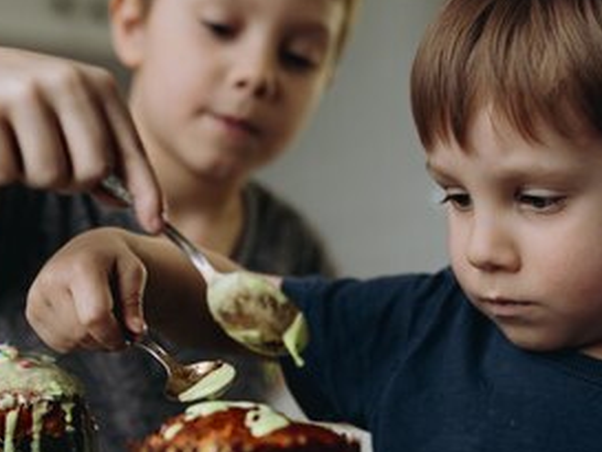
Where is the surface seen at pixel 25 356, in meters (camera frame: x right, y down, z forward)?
(-0.16, 0.08, 0.74)

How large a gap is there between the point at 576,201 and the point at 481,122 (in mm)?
83

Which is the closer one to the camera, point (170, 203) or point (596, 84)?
point (596, 84)

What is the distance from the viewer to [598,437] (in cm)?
84

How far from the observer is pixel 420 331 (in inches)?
38.6

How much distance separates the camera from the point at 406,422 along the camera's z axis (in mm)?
940

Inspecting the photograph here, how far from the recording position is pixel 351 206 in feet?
10.5

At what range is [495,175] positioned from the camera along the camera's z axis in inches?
31.9

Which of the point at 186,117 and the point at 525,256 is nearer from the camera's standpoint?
the point at 525,256

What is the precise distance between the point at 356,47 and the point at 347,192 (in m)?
0.37

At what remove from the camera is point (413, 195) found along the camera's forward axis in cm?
318

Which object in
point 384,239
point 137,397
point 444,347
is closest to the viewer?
point 444,347

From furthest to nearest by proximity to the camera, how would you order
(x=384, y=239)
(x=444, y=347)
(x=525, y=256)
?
1. (x=384, y=239)
2. (x=444, y=347)
3. (x=525, y=256)

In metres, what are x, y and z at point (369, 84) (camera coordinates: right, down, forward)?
(0.18, -0.37, 3.22)

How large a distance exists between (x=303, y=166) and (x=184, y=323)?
2281 mm

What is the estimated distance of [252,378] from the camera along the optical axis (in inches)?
52.8

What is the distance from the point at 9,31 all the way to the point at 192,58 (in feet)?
5.88

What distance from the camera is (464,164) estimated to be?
0.83 metres

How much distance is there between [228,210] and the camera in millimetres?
1447

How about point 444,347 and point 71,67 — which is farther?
point 444,347

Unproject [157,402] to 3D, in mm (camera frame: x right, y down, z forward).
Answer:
(-145, 180, 1261)

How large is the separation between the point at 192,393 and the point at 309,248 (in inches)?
31.1

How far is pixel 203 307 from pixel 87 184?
1.18ft
